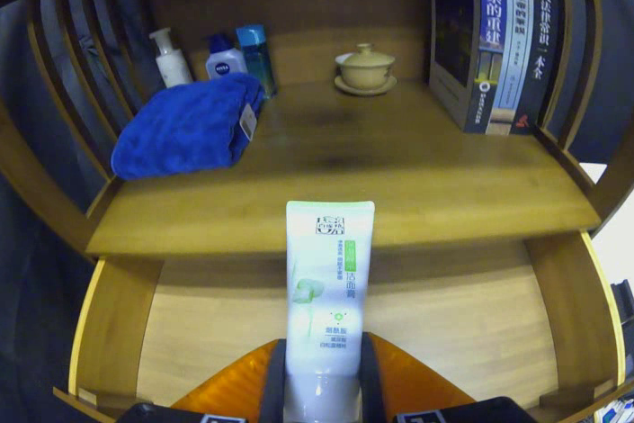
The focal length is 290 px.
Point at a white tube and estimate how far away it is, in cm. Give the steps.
Pixel: (327, 295)
Edges: (287, 313), (364, 314)
Size in pixels = √((364 - 287)² + (314 - 313)²) = 77 px
Real size ≈ 3.5 cm
Distance from the camera = focal length × real size / size in pixels = 290 × 3.5 / 77 = 13.2 cm
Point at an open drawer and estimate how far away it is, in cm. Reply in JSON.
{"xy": [459, 322], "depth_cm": 29.4}
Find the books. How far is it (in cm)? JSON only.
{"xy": [510, 51], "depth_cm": 20.7}
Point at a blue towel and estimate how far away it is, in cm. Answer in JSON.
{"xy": [186, 126], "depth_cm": 29.0}
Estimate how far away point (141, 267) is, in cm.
33.4
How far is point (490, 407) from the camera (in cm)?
6.0
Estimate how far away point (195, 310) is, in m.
0.34
